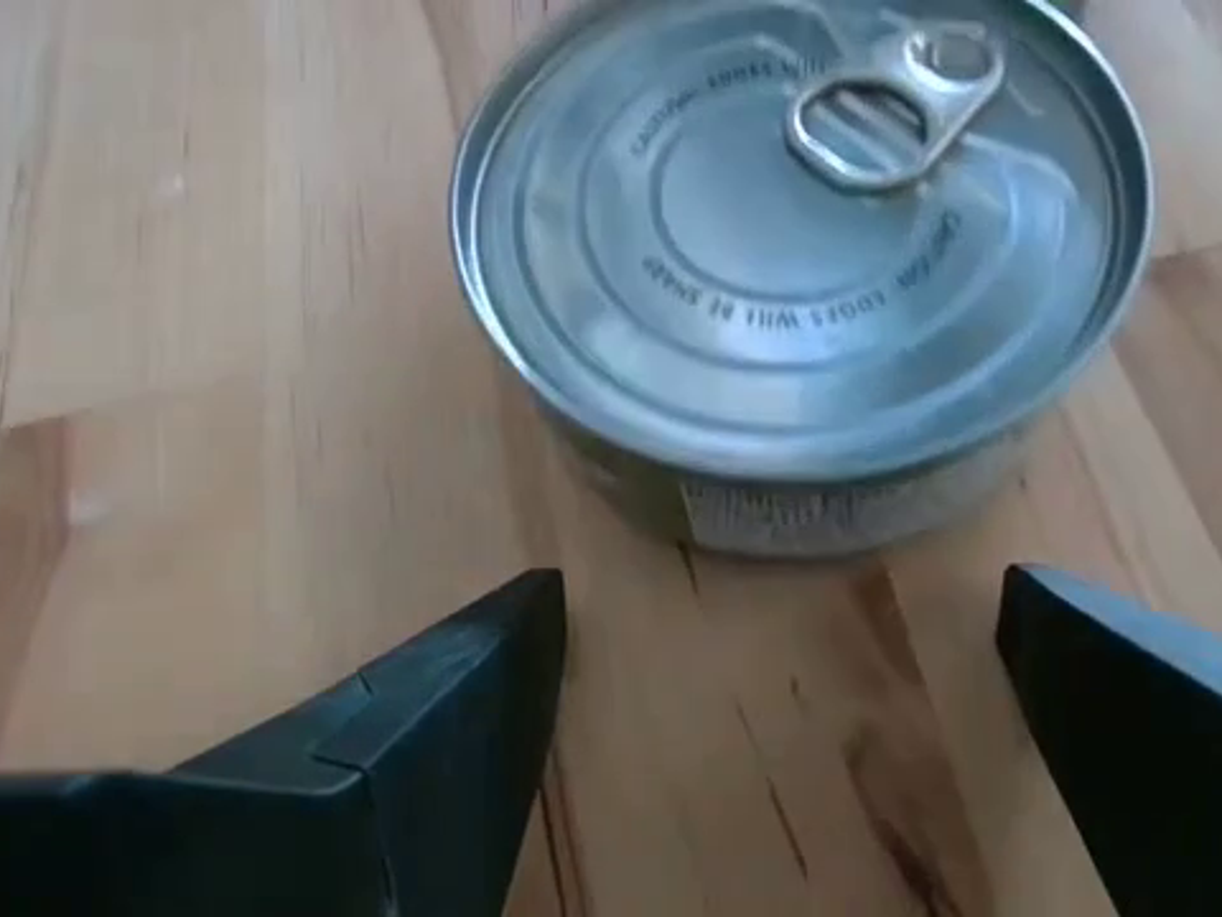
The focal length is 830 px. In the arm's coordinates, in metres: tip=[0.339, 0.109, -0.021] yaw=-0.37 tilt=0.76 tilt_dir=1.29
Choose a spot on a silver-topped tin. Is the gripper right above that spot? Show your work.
Silver-topped tin: at (805, 266)
Going straight down, the gripper lands at: (798, 601)
Offset right in the image ≈ 0.002 m
Offset up in the image ≈ 0.025 m
Image right, in the arm's axes = (cos(yaw), sin(yaw)) = (cos(-0.37), sin(-0.37)) = (0.932, -0.362)
Image up, in the arm's axes = (-sin(yaw), cos(yaw)) = (0.362, 0.932)
Move = offset right × image right + offset up × image up = 0.002 × (0.932, -0.362) + 0.025 × (0.362, 0.932) = (0.011, 0.023) m
Target = tip + move = (0.339, 0.109) + (0.011, 0.023) = (0.350, 0.132) m
Distance to move = √(0.011² + 0.023²) = 0.025 m
Lined up (within 0.02 m)? 0.025 ≥ 0.02, so no
